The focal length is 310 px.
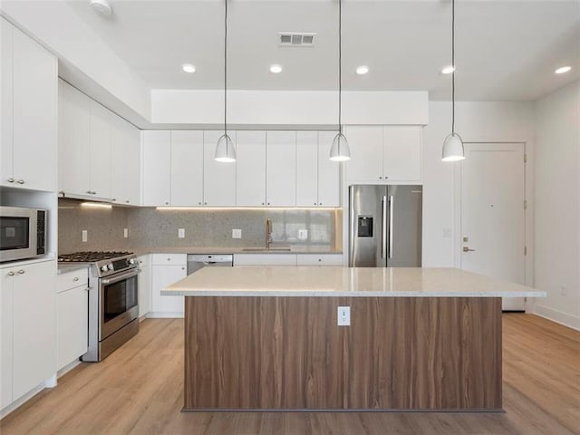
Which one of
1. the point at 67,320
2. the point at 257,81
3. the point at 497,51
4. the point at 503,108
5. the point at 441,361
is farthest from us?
the point at 503,108

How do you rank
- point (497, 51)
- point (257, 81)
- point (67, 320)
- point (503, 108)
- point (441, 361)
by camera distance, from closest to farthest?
point (441, 361) < point (67, 320) < point (497, 51) < point (257, 81) < point (503, 108)

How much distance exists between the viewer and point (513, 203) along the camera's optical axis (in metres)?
4.36

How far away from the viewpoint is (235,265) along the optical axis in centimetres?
392

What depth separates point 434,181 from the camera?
439 centimetres

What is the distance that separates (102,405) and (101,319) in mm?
868

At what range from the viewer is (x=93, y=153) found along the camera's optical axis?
3.19m

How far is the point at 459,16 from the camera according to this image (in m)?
2.48

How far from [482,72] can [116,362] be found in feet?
15.6

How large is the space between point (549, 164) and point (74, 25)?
216 inches

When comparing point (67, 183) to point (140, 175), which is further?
point (140, 175)

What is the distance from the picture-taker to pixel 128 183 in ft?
12.7

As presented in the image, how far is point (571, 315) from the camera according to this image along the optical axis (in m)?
3.76

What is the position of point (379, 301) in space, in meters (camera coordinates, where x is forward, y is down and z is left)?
(2.07, 0.56, -0.59)

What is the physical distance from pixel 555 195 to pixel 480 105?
154cm

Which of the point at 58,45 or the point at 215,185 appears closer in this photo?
the point at 58,45

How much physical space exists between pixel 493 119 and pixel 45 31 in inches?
201

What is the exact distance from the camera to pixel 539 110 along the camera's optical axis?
4.29m

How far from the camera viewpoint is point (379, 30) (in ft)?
8.70

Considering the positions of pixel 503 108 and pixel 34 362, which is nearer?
pixel 34 362

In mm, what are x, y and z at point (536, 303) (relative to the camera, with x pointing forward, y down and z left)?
(4297, 1186, -3419)

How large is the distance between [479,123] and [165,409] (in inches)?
195

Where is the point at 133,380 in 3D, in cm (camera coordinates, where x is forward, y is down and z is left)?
(250, 131, 126)
